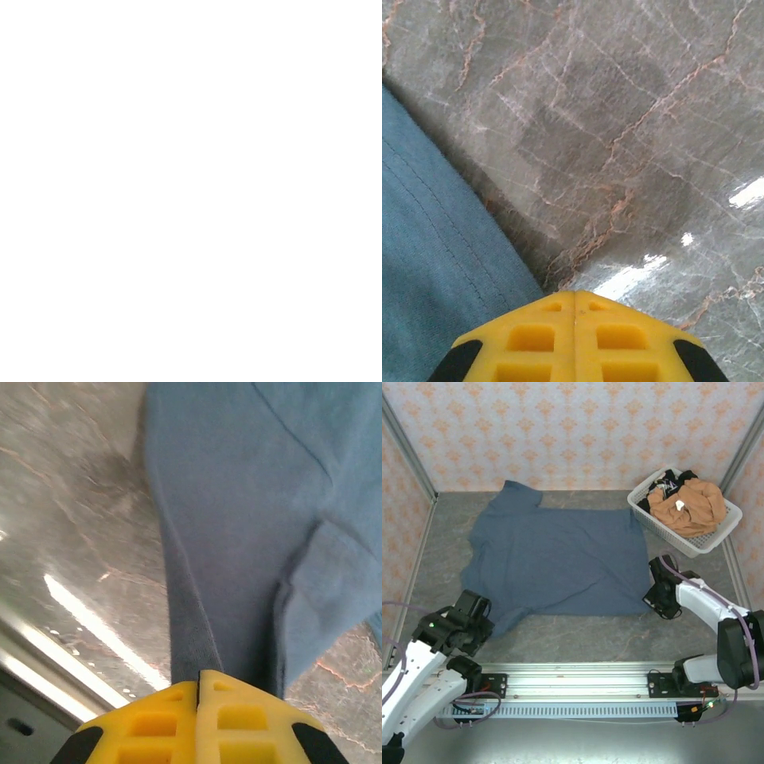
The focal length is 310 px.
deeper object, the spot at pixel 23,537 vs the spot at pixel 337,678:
The spot at pixel 337,678
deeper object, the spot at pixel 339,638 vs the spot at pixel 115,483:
The spot at pixel 339,638
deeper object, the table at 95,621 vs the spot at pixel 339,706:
The spot at pixel 339,706
